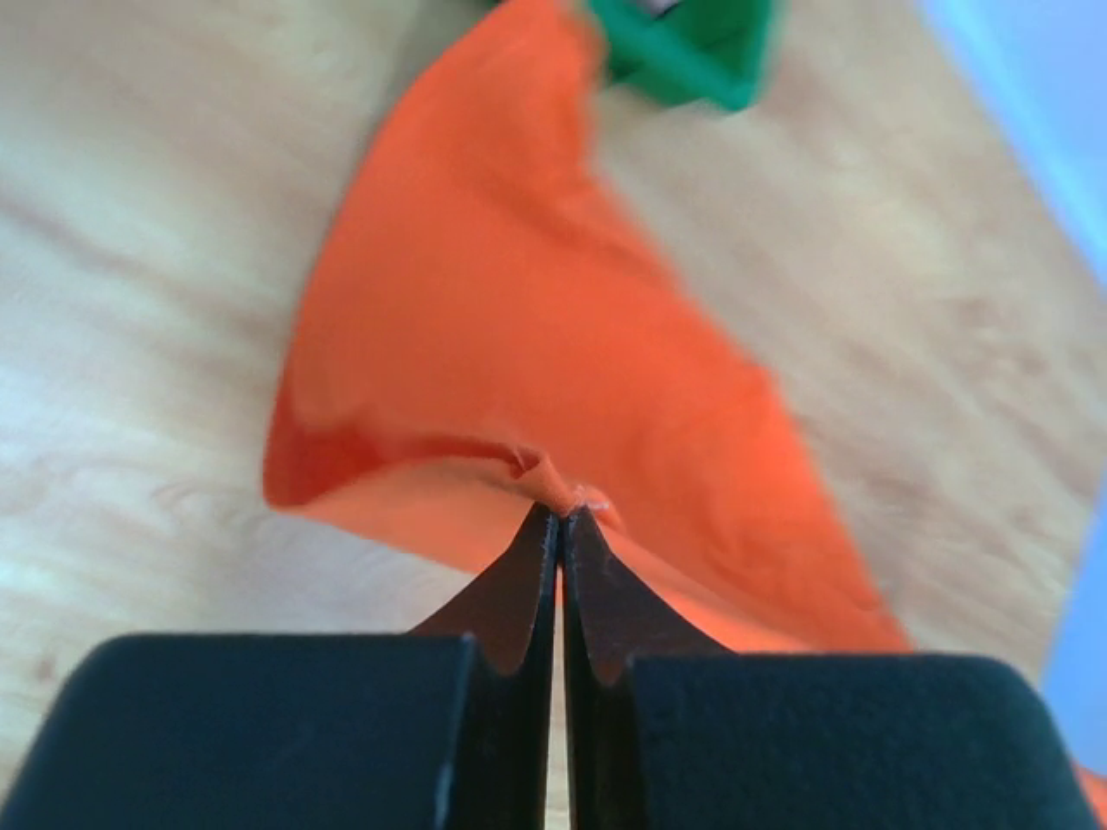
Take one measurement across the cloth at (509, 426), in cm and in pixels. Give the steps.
Real size ≈ 24.6 cm
Edge pixels: (328, 521), (707, 324)
Size in pixels = √((707 - 328)² + (521 - 324)²) = 427 px
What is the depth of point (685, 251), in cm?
42.1
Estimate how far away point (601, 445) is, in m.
0.39
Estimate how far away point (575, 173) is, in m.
0.36
